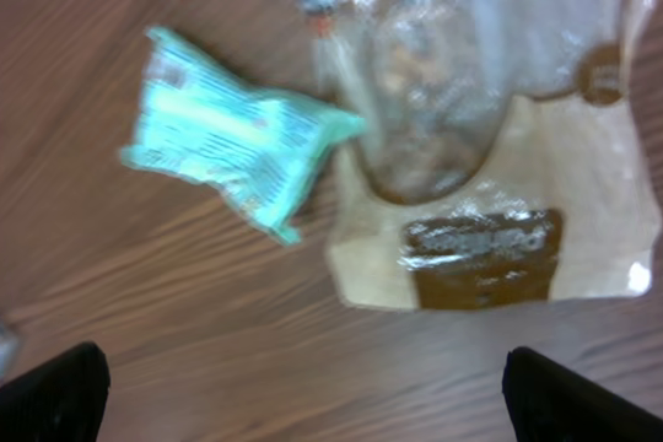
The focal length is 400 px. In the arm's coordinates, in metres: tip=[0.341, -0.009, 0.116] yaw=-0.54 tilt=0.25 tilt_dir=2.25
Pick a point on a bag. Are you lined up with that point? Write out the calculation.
Bag: pixel (499, 210)
Spot straight below the gripper: (370, 213)
Gap right in the picture ≈ 0.058 m
Gap up in the picture ≈ 0.009 m
Picture right, in the arm's axes = (cos(yaw), sin(yaw)) = (cos(-0.54), sin(-0.54)) = (0.858, -0.514)
Picture up, in the arm's axes = (-sin(yaw), cos(yaw)) = (0.514, 0.858)
Move = gap right × picture right + gap up × picture up = 0.058 × (0.858, -0.514) + 0.009 × (0.514, 0.858) = (0.054, -0.022) m
Goal = tip + move = (0.341, -0.009) + (0.054, -0.022) = (0.395, -0.031) m
Distance to move = √(0.054² + (-0.022)²) = 0.058 m
Lined up (within 0.02 m)? 0.058 ≥ 0.02, so no
